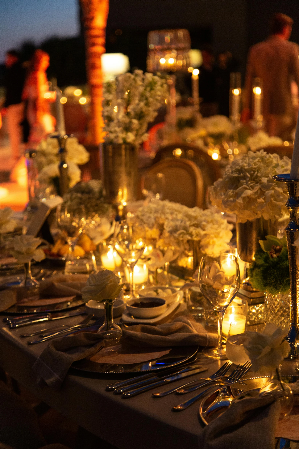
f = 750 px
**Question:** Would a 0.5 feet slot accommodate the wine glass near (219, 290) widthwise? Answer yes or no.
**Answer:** yes

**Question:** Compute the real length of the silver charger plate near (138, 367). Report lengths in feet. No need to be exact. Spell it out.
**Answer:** one foot

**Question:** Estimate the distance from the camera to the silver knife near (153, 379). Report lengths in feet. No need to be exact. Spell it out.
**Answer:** six feet

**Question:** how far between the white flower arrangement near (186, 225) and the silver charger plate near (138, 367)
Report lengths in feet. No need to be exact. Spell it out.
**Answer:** two feet

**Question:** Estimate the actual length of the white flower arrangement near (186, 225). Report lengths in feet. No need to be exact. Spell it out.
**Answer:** one foot

